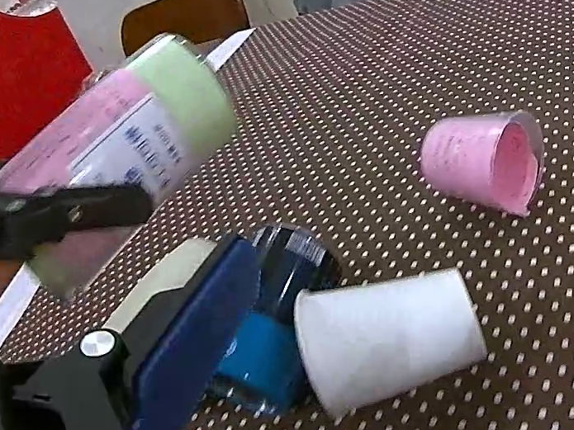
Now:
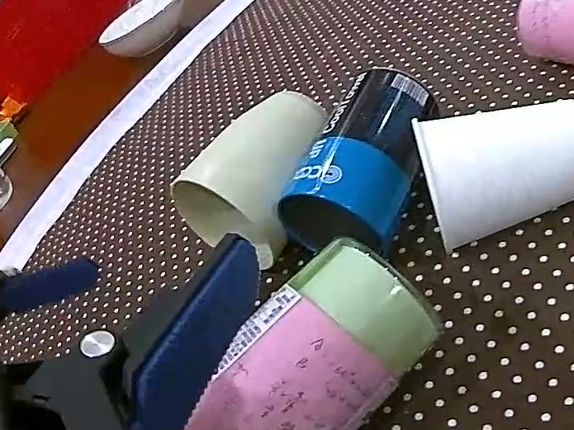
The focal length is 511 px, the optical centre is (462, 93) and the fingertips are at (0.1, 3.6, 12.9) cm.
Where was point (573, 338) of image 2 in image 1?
out of view
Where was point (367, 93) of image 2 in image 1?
[266, 254]
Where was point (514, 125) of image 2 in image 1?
[395, 302]
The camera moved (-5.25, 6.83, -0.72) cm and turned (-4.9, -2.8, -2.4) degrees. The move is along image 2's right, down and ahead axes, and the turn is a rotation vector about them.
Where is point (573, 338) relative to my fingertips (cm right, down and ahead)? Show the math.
Same point in image 1: out of view, so can't triangulate
Estimated depth ≈ 21.0 cm
Right of the camera ≈ 5.1 cm
Down from the camera ≈ 11.2 cm
Offset = (right, down, depth) - fingertips = (5.1, 11.2, 21.0) - (0.1, 3.6, 12.9) = (5.0, 7.6, 8.1) cm
Would the fingertips close on that exact spot? no
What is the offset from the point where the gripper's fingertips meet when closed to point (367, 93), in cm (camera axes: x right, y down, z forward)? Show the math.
Same point in image 1: (266, 254)
Lens distortion: too large to triangulate
Estimated depth ≈ 29.9 cm
Right of the camera = (x - centre x) · depth / focal length = (367 - 462) · 29.9 / 511 = -5.6 cm
Down from the camera = (y - centre y) · depth / focal length = (93 - 93) · 29.9 / 511 = 0.0 cm
Offset = (right, down, depth) - fingertips = (-5.6, 0.0, 29.9) - (0.1, 3.6, 12.9) = (-5.7, -3.6, 17.0) cm
Would the fingertips close on that exact spot? no
